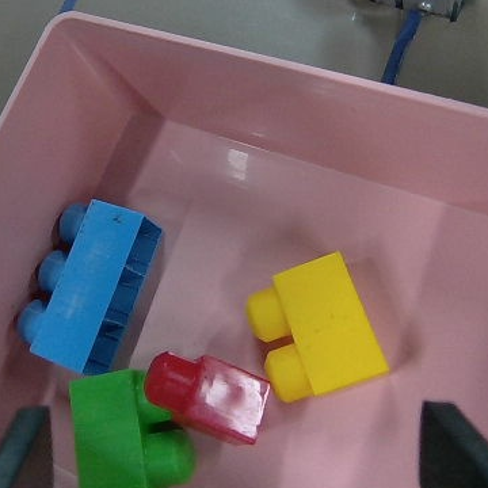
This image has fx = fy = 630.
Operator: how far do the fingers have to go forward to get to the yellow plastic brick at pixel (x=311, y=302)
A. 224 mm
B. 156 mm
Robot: B. 156 mm
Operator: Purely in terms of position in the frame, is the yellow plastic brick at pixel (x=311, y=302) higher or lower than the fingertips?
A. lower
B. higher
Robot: B. higher
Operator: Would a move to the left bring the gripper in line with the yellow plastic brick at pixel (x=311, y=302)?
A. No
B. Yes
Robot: A. No
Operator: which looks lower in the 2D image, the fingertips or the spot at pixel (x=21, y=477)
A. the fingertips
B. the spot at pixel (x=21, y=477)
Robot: B. the spot at pixel (x=21, y=477)
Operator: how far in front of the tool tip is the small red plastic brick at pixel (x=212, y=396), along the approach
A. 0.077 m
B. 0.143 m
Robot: B. 0.143 m
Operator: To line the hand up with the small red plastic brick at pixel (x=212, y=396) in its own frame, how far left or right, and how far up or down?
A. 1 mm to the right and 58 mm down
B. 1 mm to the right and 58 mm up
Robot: A. 1 mm to the right and 58 mm down
